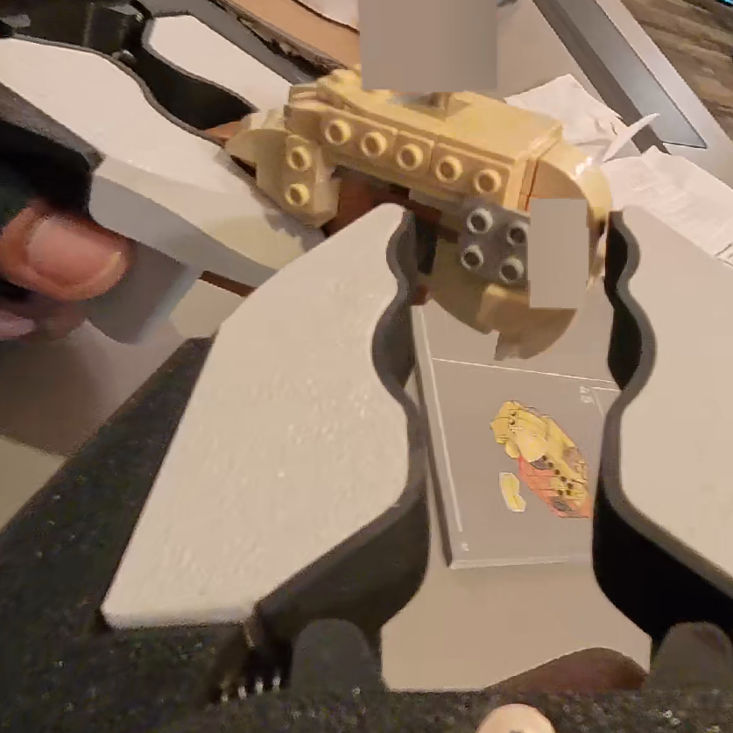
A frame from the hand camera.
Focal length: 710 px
Comparing the model located at column 428, row 152 and point column 522, row 717, the more distant object is the model located at column 428, row 152.
The distance of the model located at column 428, row 152 from the grey studded plate located at column 492, row 248 is about 0.9 inches.
From point column 425, row 683 to point column 621, row 625 it is 3.7 inches.
